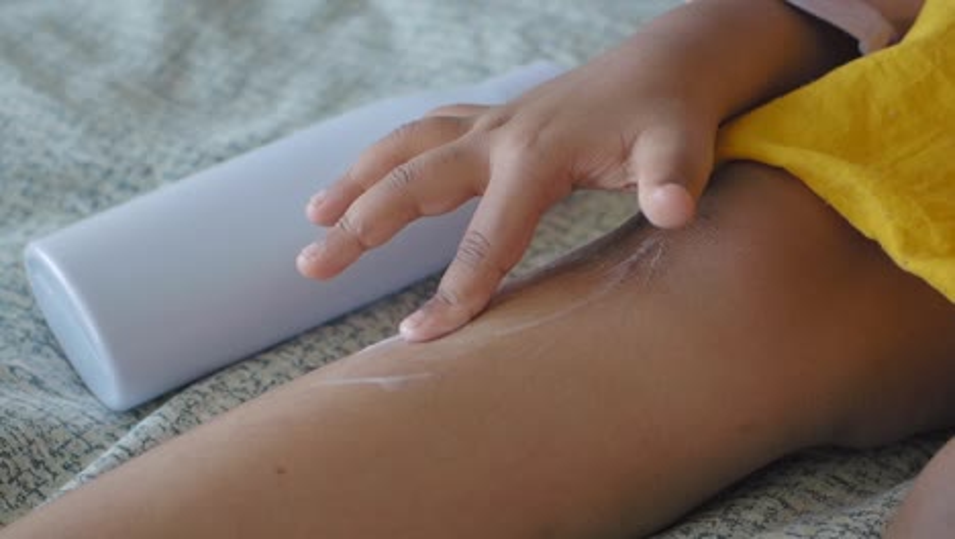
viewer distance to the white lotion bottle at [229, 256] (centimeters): 60.6
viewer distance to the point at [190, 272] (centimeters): 59.9
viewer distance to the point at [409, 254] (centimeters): 62.9
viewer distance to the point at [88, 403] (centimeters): 59.2
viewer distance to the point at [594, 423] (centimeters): 51.0
